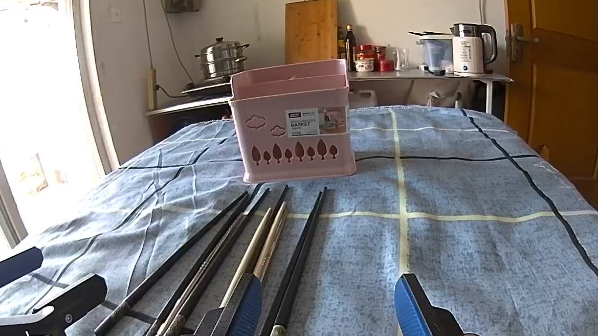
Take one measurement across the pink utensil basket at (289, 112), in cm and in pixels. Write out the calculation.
Actual span ≈ 13.9 cm
Edge pixels: (235, 127), (348, 116)
Span in the image = √((348 - 235)² + (127 - 116)²) = 114 px
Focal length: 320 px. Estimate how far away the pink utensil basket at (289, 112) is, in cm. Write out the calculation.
Depth = focal length × actual span / span in the image = 320 × 13.9 / 114 = 39.0 cm
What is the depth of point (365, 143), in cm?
48.3
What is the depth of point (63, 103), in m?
1.197
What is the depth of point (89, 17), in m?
0.992
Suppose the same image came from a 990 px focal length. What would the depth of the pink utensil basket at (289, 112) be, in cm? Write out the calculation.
Depth = focal length × actual span / span in the image = 990 × 13.9 / 114 = 120.7 cm
